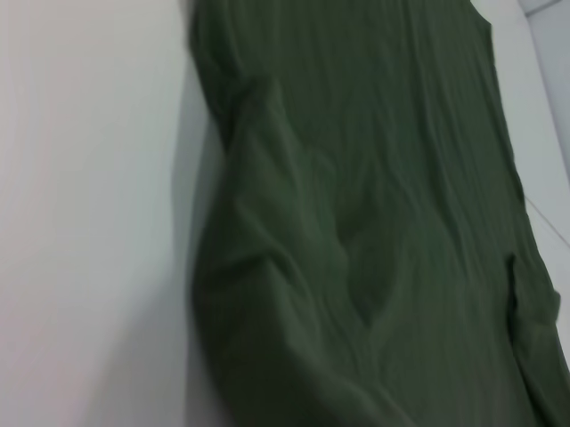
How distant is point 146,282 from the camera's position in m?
0.19

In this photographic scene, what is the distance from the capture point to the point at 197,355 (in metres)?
0.20

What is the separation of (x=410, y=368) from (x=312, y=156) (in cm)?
13.5

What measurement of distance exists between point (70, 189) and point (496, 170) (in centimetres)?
52.1

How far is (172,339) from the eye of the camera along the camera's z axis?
0.19 metres

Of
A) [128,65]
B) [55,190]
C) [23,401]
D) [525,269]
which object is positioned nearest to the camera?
[23,401]

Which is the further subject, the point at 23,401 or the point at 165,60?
the point at 165,60

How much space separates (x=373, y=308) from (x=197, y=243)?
0.402 feet

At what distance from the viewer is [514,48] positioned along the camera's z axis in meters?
0.92

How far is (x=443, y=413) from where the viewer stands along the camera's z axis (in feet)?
1.10

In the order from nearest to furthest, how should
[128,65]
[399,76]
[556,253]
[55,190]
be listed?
[55,190], [128,65], [399,76], [556,253]

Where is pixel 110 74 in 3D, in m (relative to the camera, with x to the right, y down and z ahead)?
(-0.063, -0.054, 0.205)

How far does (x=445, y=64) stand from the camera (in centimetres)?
56.0

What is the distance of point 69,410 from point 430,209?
311 millimetres

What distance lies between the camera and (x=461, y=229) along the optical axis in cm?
44.2

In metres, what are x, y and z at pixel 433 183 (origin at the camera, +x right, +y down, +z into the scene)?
(0.123, -0.027, 0.433)

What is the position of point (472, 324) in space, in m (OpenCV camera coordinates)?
(0.145, 0.081, 0.410)

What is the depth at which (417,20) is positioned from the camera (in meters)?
0.53

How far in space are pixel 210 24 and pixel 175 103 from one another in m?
0.06

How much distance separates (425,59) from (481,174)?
0.13 m

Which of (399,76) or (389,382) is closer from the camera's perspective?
(389,382)

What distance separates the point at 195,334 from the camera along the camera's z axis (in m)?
0.20

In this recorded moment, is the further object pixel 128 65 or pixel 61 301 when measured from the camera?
pixel 128 65
